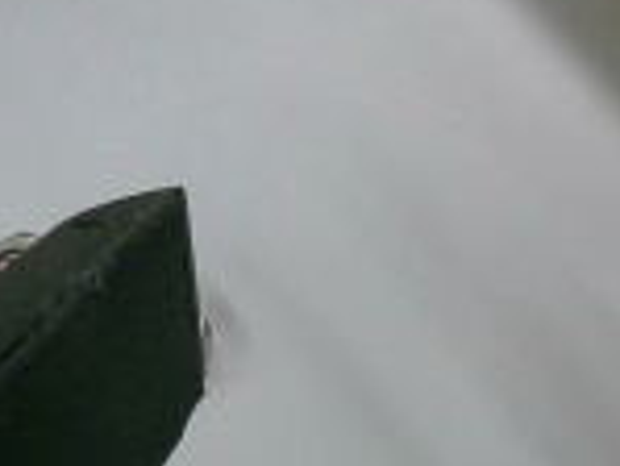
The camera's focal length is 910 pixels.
Q: Tell me how far into the scene point column 114, row 235 sits, measured from the camera. Use inches. Roughly is fine. Number only.
A: 4
Q: From the camera, how far is point column 339, row 459? Use inches. Roughly is fine. Number only.
A: 8
Q: Let me know the depth of point column 205, row 114. Use inches. Roughly is fine. Number only.
A: 9
